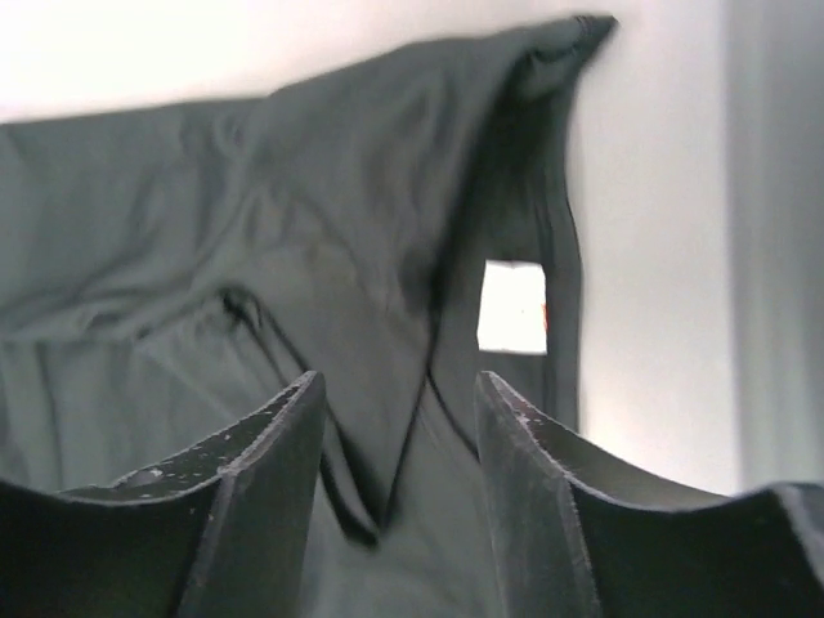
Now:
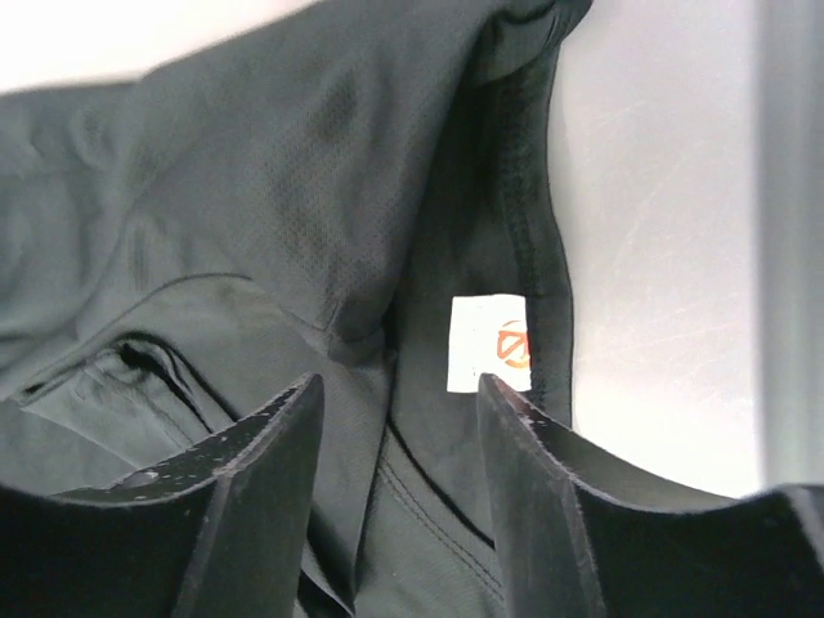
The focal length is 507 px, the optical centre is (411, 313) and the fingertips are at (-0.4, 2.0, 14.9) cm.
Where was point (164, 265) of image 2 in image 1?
[268, 234]
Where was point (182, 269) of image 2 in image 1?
[280, 237]
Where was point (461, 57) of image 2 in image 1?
[503, 83]
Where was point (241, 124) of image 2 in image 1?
[342, 125]
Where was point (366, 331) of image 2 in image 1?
[417, 288]
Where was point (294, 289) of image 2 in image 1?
[366, 245]
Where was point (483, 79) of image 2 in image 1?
[519, 99]
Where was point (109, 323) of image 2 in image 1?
[218, 277]
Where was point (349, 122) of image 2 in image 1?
[418, 126]
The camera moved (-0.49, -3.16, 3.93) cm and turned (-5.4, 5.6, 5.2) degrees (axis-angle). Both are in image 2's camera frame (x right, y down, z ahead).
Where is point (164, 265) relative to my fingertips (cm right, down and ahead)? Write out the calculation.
Match in image 1: (268, 234)
Lens distortion: small
With the camera's turn undone = (268, 234) rotated by (5.4, -5.6, -5.2) degrees = (200, 197)
Parallax in y = 197 - 265 = -68 px
Pixels from centre = 197 - 313 = -116 px
Depth = (focal length * move down - pixels from centre * move ahead) / parallax = (507 * (-3.16) - (-116) * 3.93) / (-68) = (-1602.12 - (-455.88)) / (-68) = -1146.24 / (-68) = 16.9 cm
Right of the camera = (x - centre x) * depth / focal length = (164 - 411) * 16.9 / 507 = -8.2 cm
Down from the camera = (y - centre y) * depth / focal length = (265 - 313) * 16.9 / 507 = -1.6 cm
From the fingertips = (right, down, depth) - fingertips = (-8.2, -1.6, 16.9) - (-0.4, 2.0, 14.9) = (-7.8, -3.6, 2.0) cm
Would closing now pinch that exact spot? no
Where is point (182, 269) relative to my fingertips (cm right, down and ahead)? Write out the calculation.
Match in image 1: (280, 237)
Lens distortion: small
With the camera's turn undone = (280, 237) rotated by (5.4, -5.6, -5.2) degrees = (214, 199)
Parallax in y = 199 - 269 = -70 px
Pixels from centre = 199 - 313 = -114 px
Depth = (focal length * move down - pixels from centre * move ahead) / parallax = (507 * (-3.16) - (-114) * 3.93) / (-70) = (-1602.12 - (-448.02)) / (-70) = -1154.1 / (-70) = 16.5 cm
Right of the camera = (x - centre x) * depth / focal length = (182 - 411) * 16.5 / 507 = -7.5 cm
Down from the camera = (y - centre y) * depth / focal length = (269 - 313) * 16.5 / 507 = -1.4 cm
From the fingertips = (right, down, depth) - fingertips = (-7.5, -1.4, 16.5) - (-0.4, 2.0, 14.9) = (-7.1, -3.4, 1.6) cm
Would closing now pinch that exact spot? no
